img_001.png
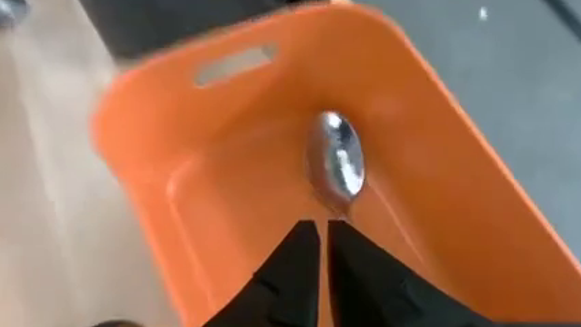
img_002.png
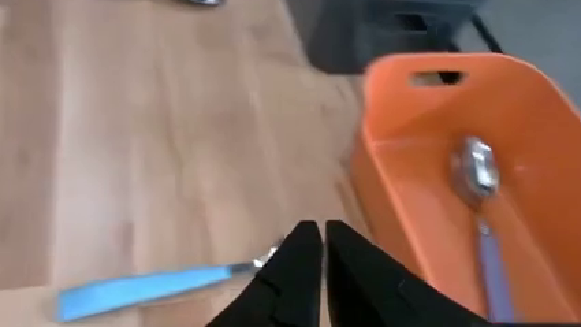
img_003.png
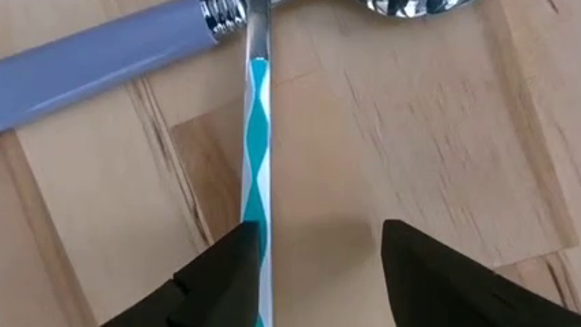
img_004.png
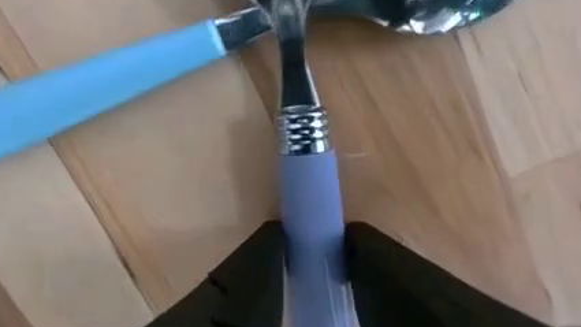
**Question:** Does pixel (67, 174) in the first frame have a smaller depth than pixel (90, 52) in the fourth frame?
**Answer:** No.

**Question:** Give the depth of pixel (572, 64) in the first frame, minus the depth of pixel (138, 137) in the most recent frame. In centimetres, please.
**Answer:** 133.8 centimetres.

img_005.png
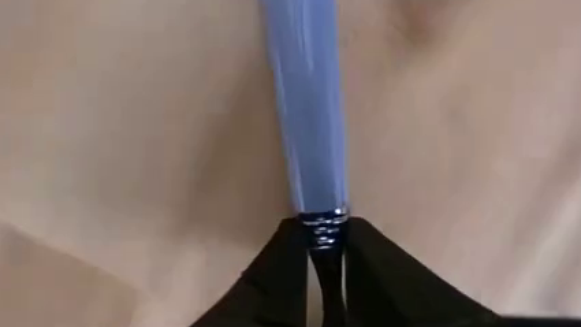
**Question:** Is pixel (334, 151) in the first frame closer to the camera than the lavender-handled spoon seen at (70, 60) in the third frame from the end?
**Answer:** No.

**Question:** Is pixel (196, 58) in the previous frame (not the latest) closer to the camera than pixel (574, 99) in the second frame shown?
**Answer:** Yes.

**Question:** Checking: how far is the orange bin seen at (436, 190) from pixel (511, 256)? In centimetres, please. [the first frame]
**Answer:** 4.6 centimetres.

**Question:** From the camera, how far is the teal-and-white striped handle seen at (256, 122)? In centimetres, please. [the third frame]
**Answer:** 10.5 centimetres.

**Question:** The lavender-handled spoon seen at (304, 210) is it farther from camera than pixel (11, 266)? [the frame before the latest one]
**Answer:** No.

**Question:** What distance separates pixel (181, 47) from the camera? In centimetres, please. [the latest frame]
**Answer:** 10.1 centimetres.

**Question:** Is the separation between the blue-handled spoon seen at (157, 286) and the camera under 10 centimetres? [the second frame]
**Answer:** No.

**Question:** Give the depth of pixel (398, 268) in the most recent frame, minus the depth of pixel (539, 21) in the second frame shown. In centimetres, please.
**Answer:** -223.6 centimetres.

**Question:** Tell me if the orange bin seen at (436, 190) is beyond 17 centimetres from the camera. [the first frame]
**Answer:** Yes.

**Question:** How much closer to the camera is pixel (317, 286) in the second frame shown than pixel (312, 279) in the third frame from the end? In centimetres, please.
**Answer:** 4.4 centimetres.

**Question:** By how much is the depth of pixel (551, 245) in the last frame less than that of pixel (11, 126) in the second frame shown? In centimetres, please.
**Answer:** 16.3 centimetres.

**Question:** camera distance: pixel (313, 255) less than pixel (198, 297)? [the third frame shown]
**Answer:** No.

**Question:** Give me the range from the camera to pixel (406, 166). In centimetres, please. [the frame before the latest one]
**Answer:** 9.7 centimetres.

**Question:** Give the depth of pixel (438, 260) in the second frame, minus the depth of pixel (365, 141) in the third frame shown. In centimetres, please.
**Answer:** 18.2 centimetres.

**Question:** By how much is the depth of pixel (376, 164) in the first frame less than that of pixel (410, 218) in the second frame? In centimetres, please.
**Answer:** 5.3 centimetres.

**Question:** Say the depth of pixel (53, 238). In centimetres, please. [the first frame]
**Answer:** 22.8 centimetres.

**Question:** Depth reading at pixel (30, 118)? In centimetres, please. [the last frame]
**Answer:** 10.1 centimetres.

